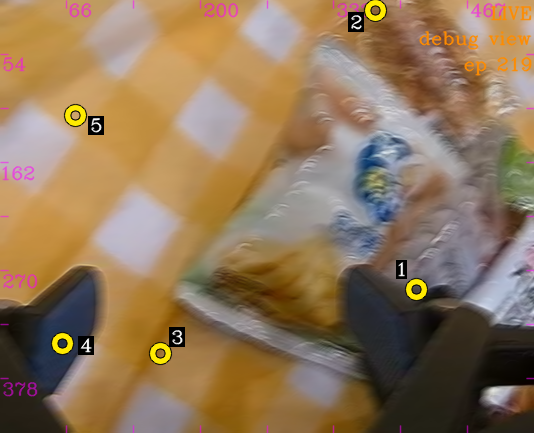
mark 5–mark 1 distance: 15.9 centimetres
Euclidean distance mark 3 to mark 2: 18.5 centimetres
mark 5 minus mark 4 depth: 10.6 centimetres
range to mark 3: 22.2 centimetres
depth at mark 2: 27.5 centimetres
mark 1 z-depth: 25.3 centimetres
